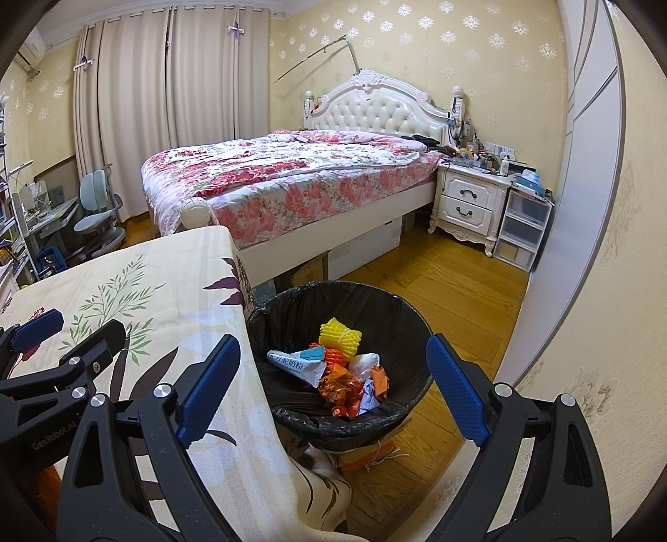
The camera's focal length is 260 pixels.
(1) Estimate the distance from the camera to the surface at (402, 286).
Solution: Around 1.36 m
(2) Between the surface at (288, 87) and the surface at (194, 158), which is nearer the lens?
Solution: The surface at (194, 158)
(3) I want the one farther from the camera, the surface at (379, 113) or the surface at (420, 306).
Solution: The surface at (379, 113)
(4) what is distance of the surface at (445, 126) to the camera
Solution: Around 1.74 m
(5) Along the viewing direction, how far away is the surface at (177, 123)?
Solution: Around 2.16 m
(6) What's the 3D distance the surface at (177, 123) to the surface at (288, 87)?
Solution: Around 1.54 m
